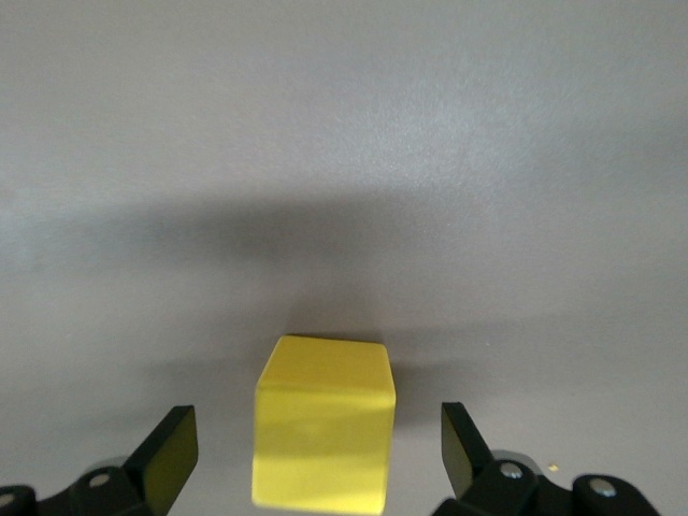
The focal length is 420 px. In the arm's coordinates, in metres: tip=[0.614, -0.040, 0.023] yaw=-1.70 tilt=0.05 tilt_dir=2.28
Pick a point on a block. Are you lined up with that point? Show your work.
Block: pixel (321, 430)
Where the gripper would land: (319, 411)
Error right in the picture ≈ 0.003 m
Error up in the picture ≈ 0.003 m
Picture right, in the arm's axes = (cos(yaw), sin(yaw)) = (cos(-1.70), sin(-1.70)) = (-0.129, -0.992)
Picture up, in the arm's axes = (-sin(yaw), cos(yaw)) = (0.992, -0.129)
Move = error right × picture right + error up × picture up = 0.003 × (-0.129, -0.992) + 0.003 × (0.992, -0.129) = (0.003, -0.003) m
New position = tip + move = (0.614, -0.040) + (0.003, -0.003) = (0.617, -0.043) m
Length of the move = √(0.003² + (-0.003)²) = 0.004 m
Lined up (within 0.02 m)? 0.004 < 0.02, so yes
